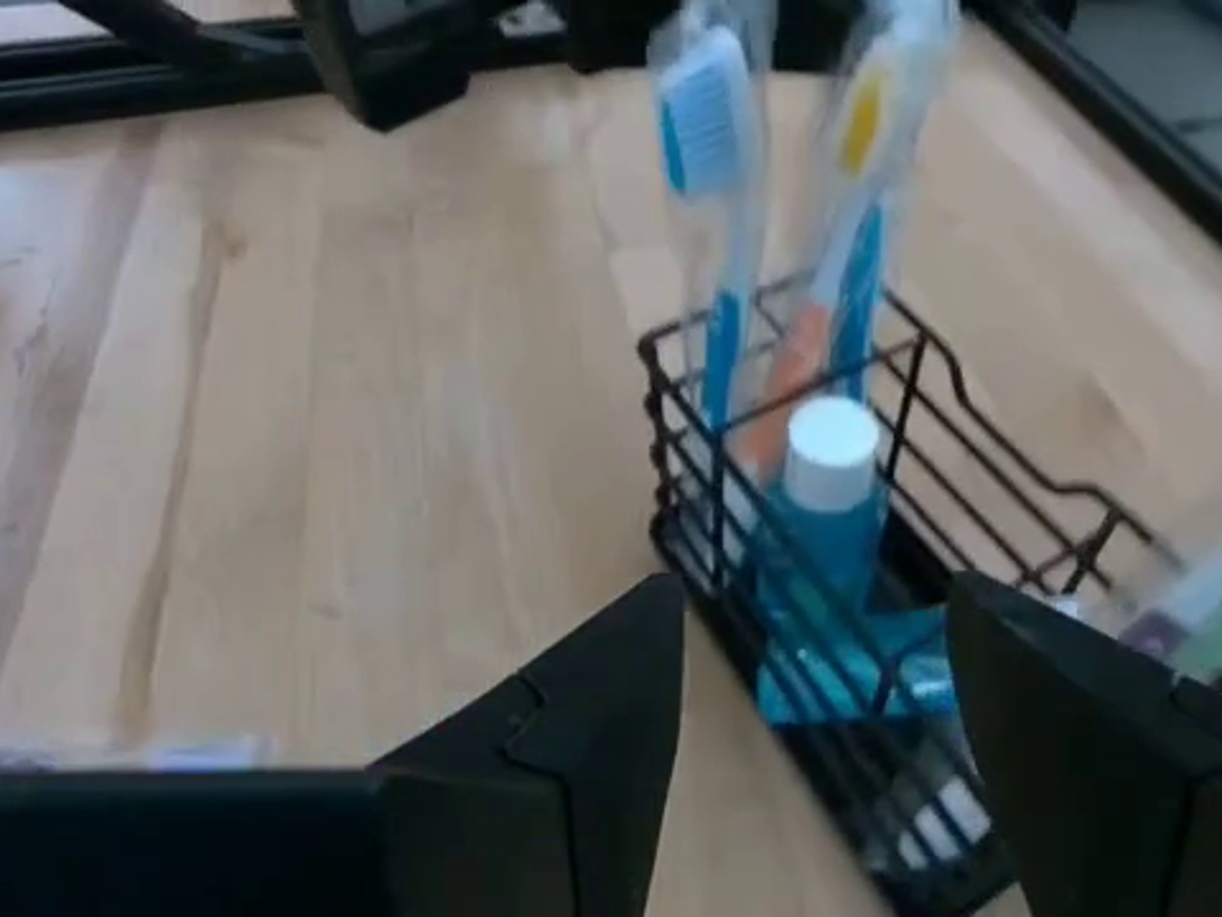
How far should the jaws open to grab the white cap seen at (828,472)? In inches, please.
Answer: 0.8 in
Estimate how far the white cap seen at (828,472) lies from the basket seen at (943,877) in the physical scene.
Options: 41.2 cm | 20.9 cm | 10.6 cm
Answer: 10.6 cm
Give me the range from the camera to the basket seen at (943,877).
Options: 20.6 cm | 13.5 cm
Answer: 20.6 cm
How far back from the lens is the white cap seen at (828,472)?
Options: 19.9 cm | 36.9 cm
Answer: 19.9 cm
